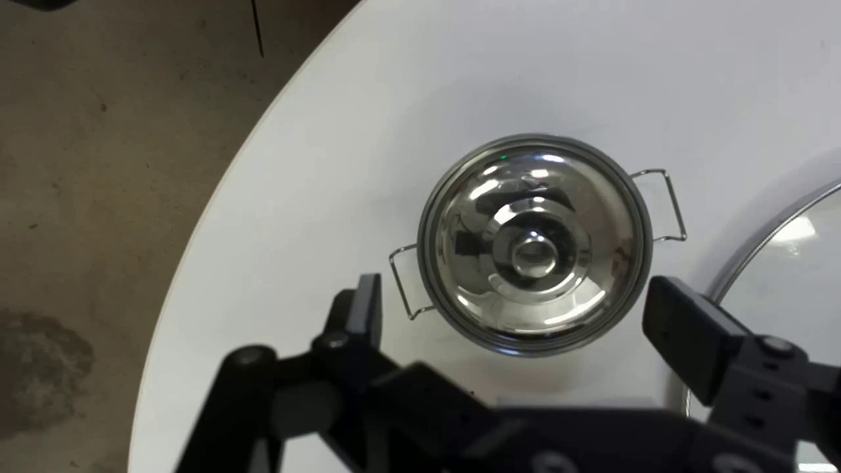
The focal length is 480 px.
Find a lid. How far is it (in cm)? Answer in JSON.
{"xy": [535, 230], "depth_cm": 20.1}
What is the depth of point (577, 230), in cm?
20.2
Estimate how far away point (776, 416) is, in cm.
8.7
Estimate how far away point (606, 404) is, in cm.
25.6
